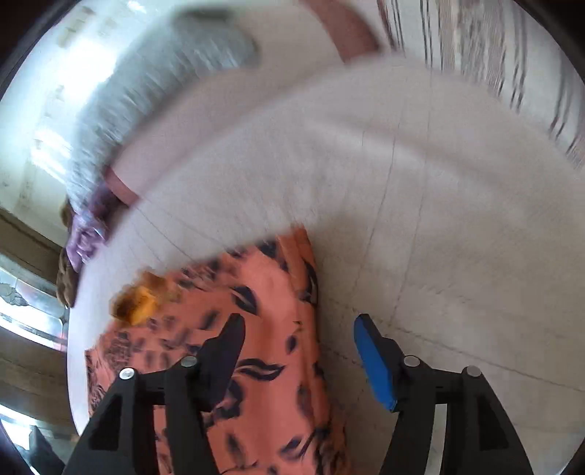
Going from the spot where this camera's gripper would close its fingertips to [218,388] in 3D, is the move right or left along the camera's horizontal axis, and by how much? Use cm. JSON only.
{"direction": "left", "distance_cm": 3.0}

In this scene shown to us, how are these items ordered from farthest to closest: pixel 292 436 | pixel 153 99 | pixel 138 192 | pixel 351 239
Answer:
pixel 138 192 → pixel 153 99 → pixel 351 239 → pixel 292 436

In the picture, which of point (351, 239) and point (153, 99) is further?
point (153, 99)

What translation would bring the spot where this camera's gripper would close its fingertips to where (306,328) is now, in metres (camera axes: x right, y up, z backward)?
(0.006, -0.010, -0.009)

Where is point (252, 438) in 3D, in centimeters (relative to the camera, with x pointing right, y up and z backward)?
(-3.0, -12.7, -11.6)

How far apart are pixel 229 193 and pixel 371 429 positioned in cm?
29.2

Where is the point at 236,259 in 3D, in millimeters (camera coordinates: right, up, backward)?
(-52, -3, -192)

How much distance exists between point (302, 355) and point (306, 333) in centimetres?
1.5

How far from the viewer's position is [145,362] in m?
0.180

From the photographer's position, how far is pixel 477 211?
135mm

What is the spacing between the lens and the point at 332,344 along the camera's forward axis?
15.2 cm

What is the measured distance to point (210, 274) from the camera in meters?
0.206

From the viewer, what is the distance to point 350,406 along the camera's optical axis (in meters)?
0.127

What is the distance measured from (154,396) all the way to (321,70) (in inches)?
19.48

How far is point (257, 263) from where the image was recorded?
0.545ft

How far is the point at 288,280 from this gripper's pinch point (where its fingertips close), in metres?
0.031

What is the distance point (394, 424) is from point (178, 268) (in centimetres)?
28.8

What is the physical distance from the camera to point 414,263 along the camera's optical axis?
14.7 cm

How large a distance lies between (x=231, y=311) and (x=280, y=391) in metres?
0.074

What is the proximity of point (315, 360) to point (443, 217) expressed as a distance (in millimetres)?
143

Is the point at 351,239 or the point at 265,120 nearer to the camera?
the point at 351,239

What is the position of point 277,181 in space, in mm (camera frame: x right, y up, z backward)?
(-21, 84, -244)

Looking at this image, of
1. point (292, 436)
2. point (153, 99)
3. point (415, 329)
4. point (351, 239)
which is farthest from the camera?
point (153, 99)

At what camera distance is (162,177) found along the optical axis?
1.497 feet

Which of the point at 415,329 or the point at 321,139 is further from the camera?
the point at 321,139

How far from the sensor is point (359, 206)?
7.30 inches

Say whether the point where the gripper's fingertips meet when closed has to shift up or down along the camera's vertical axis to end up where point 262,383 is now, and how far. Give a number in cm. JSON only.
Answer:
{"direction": "down", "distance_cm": 4.9}
